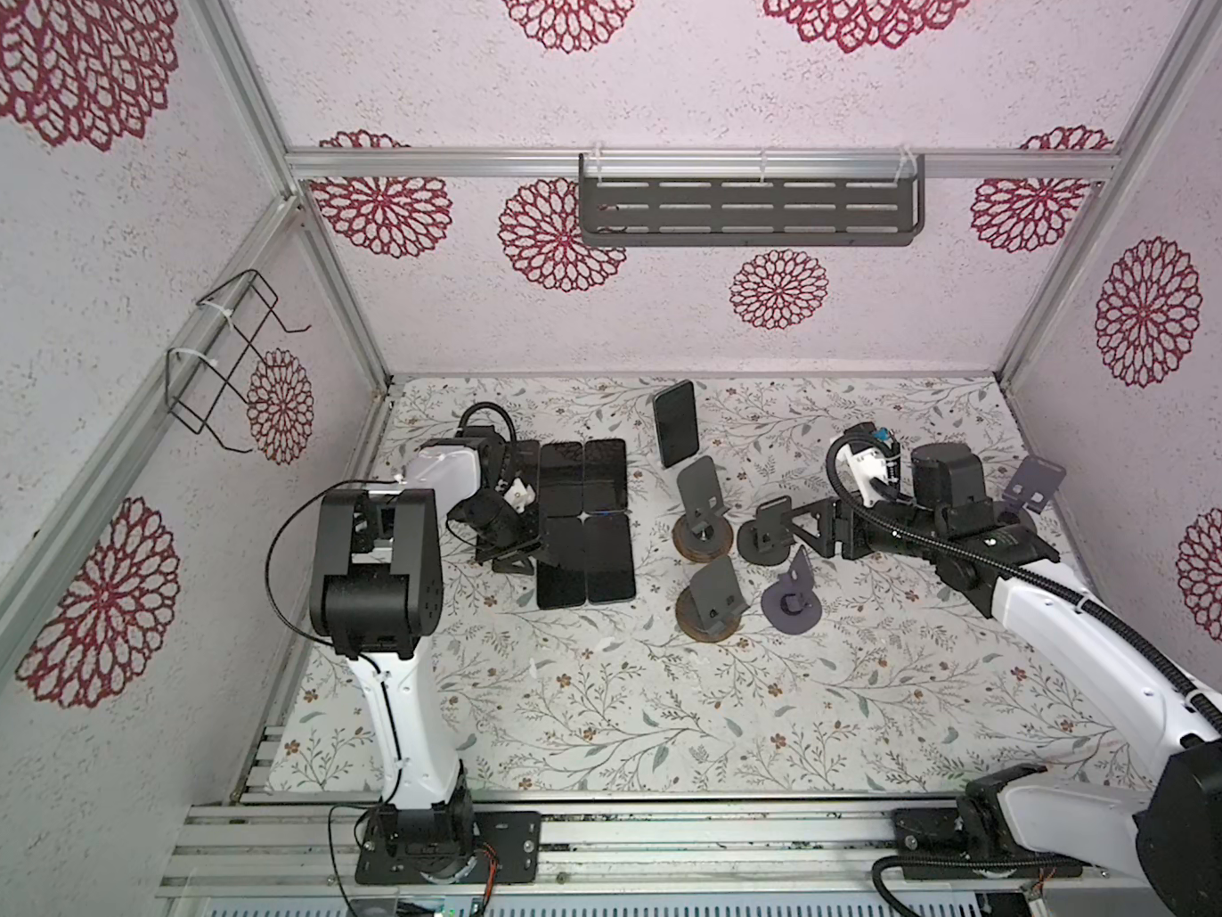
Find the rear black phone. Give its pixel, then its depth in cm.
(675, 411), 100.5 cm
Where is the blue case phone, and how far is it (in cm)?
(604, 470), 110.1 cm
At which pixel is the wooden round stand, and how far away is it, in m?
(711, 607), 0.875 m
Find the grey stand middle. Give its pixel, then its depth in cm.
(767, 540), 96.3 cm
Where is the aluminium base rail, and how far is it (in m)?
(222, 847), 0.767 m
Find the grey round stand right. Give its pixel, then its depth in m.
(1030, 486), 0.982 m
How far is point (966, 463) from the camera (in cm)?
62.9
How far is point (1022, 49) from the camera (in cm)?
85.3
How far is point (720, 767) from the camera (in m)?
0.812
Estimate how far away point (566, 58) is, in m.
0.857
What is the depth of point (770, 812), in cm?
79.0
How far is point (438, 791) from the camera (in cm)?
63.7
